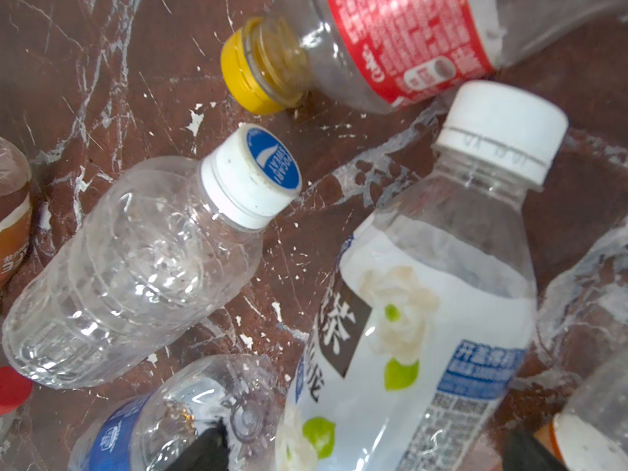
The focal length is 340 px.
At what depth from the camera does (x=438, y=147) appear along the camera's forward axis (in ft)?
0.29

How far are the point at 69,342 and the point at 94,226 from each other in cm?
5.6

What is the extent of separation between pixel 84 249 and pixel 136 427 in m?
0.07

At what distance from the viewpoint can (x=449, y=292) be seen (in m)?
0.07

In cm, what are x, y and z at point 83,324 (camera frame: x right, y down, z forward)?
(-9.3, 3.5, 15.2)

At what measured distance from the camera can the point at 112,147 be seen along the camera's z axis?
8.70 inches

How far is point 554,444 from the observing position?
93 mm

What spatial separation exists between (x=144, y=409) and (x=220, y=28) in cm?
16.5

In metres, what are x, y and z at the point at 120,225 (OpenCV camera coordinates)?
(-0.068, -0.003, 0.133)

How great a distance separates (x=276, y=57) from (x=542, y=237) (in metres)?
0.11

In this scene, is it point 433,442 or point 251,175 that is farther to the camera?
point 251,175

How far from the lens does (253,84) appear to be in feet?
0.43

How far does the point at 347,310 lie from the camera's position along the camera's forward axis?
0.09 metres

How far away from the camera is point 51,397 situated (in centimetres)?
30.3

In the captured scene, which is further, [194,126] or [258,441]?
[194,126]

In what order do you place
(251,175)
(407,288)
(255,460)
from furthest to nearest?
(255,460) → (251,175) → (407,288)

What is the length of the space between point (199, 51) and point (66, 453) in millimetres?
323

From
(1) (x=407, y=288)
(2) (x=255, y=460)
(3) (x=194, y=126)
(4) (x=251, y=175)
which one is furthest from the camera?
(3) (x=194, y=126)

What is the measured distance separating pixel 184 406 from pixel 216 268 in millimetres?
58

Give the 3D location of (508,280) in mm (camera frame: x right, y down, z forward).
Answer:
(49, 11, 78)

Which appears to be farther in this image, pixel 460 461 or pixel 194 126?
pixel 194 126

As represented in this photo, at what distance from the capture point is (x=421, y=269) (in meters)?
0.08

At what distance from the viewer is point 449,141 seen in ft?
0.28
